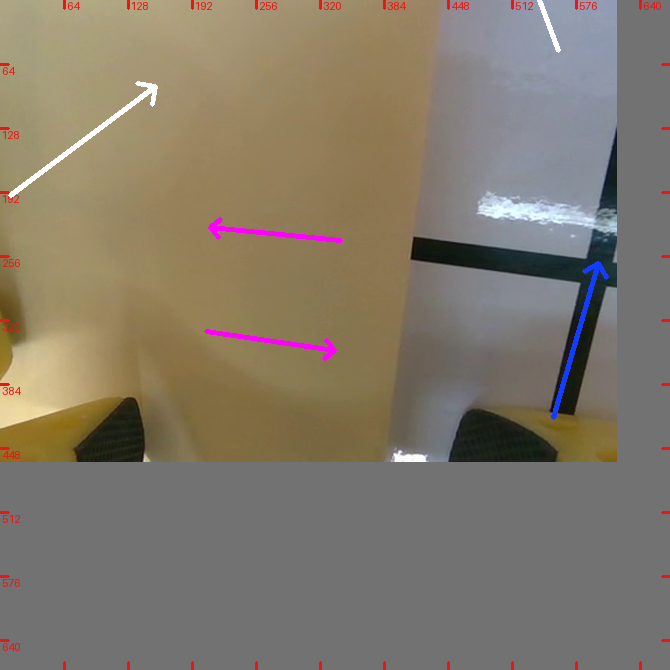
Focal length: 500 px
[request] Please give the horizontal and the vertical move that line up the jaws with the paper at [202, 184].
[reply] Left: 0.018 meters, up: 0.045 meters
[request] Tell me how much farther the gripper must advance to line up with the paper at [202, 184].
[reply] 0.006 meters
